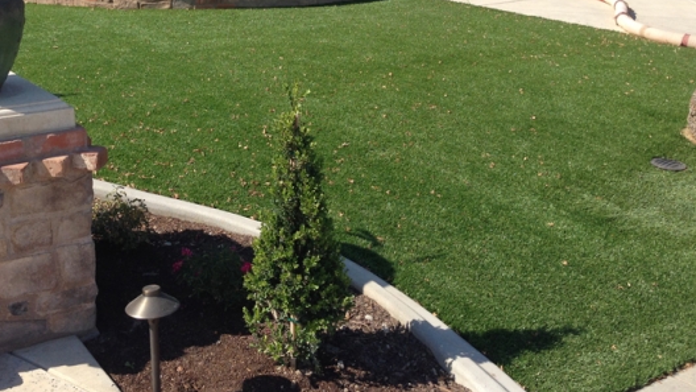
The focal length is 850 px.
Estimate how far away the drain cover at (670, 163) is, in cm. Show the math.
Opposite edges: (650, 160), (686, 168)
Physical size ~ 24.4 cm
Apparent size = sqrt((686 - 650)**2 + (168 - 160)**2) = 37 px
Distance = focal length * physical size / apparent size = 850 * 24.4 / 37 = 560.5 cm
